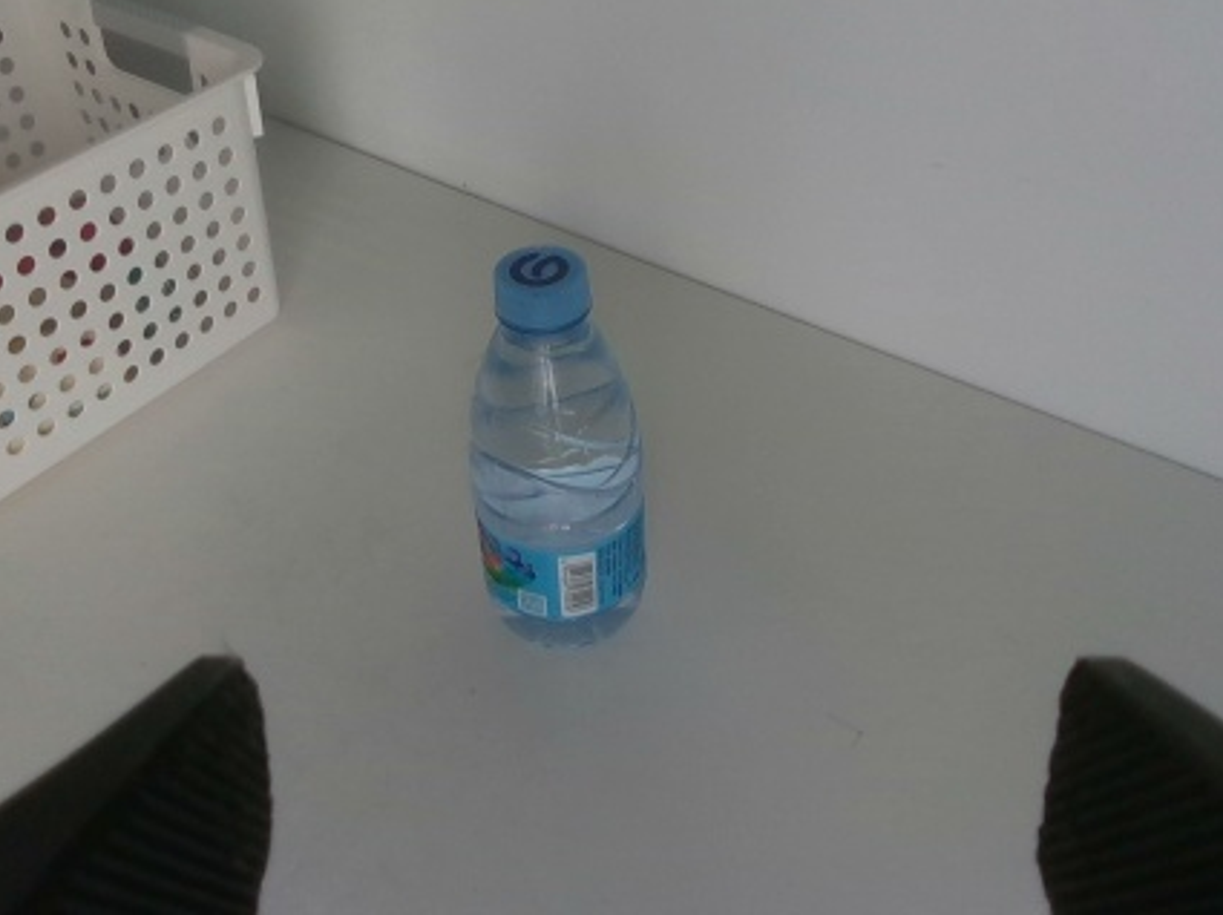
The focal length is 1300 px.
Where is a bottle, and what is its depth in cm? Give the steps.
Location: (556, 450)
Edge pixels: (472, 451), (639, 442)
Apparent span = √((639 − 472)² + (451 − 442)²) = 167 px
Real span ≈ 5.9 cm
Distance = focal length × real span / apparent span = 1300 × 5.9 / 167 = 45.9 cm
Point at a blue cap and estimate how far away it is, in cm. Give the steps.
Location: (545, 292)
Edge pixels: (496, 290), (588, 290)
Apparent span = 588 − 496 = 92 px
Real span ≈ 3.0 cm
Distance = focal length × real span / apparent span = 1300 × 3.0 / 92 = 42.4 cm
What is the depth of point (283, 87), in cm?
82.3
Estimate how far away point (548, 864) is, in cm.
43.9
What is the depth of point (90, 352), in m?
0.589
